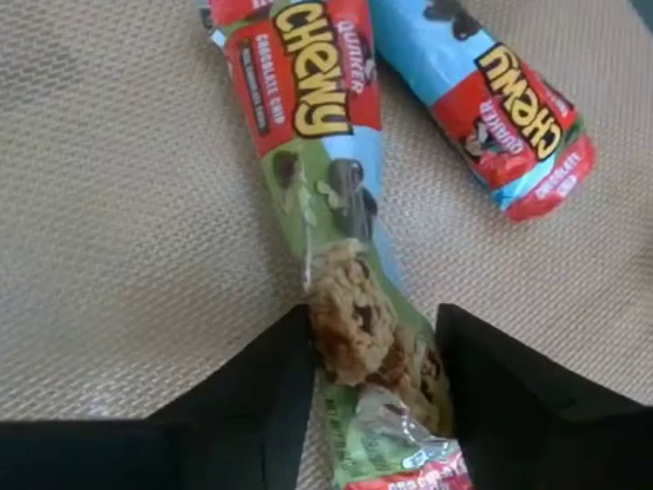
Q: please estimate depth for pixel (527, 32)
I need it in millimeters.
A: 150 millimeters
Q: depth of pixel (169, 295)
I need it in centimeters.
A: 10.4 centimeters
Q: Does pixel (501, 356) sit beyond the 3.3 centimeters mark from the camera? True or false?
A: True
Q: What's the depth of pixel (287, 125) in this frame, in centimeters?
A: 9.7 centimeters
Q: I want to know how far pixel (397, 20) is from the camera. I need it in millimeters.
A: 119 millimeters
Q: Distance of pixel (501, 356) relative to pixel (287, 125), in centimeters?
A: 6.3 centimeters
